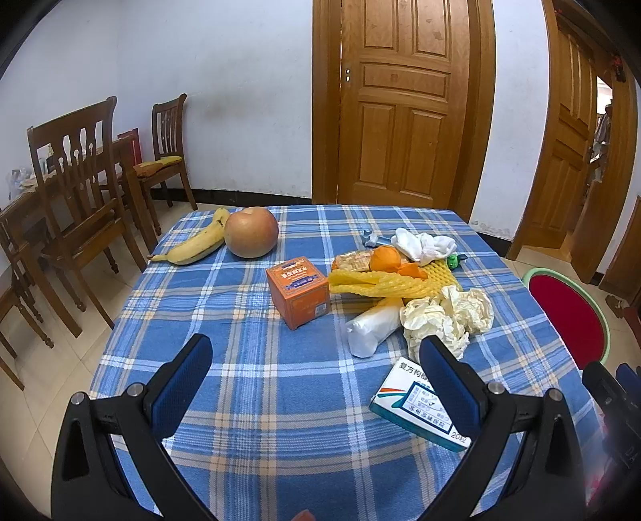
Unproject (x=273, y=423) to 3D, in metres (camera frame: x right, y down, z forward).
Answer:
(-0.034, 0.120, 0.158)

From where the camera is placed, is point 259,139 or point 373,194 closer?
point 259,139

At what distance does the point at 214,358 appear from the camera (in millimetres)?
201

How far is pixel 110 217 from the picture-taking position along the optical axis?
30.35 inches

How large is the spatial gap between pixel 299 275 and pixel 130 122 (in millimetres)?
2532

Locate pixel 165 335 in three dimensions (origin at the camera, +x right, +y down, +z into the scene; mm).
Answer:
(-158, 73, 214)

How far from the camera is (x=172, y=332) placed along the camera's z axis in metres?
0.218

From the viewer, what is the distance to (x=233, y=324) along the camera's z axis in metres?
0.233

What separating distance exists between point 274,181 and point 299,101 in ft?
1.812

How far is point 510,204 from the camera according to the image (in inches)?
42.45

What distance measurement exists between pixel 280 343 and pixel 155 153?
6.673ft

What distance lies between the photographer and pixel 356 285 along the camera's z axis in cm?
20.8

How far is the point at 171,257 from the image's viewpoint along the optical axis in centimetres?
29.3

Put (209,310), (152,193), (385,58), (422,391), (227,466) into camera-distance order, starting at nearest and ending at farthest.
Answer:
(227,466) < (422,391) < (209,310) < (385,58) < (152,193)

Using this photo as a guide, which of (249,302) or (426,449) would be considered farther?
(249,302)

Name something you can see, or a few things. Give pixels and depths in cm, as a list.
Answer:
- medicine box (420, 404): 15.1 cm

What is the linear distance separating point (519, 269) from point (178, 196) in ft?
8.679

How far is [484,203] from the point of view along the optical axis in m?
1.148
